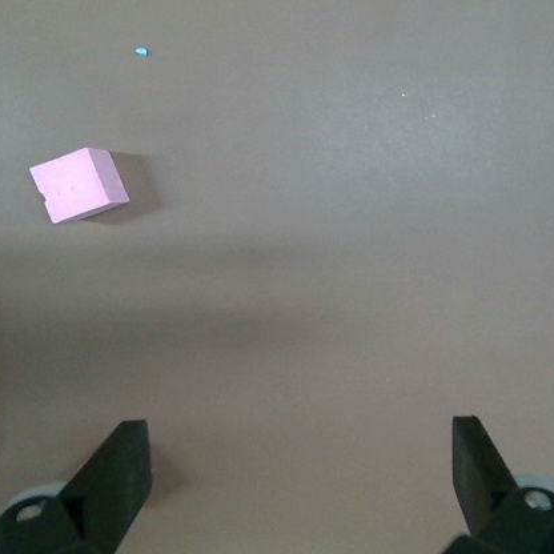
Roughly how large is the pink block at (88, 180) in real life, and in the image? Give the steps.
Physical size ≈ 7.5 cm
Edge pixels: (44, 197), (116, 171)
Size in pixels = sqrt((116 - 44)^2 + (197 - 171)^2) = 77 px
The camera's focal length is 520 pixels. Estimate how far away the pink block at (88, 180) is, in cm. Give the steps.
Depth = focal length * physical size / size in pixels = 520 * 7.5 / 77 = 50.6 cm
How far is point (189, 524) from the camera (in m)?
0.62
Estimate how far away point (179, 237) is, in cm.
57.9
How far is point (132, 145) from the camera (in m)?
0.57
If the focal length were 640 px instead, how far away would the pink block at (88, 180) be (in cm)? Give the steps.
Depth = focal length * physical size / size in pixels = 640 * 7.5 / 77 = 62.3 cm
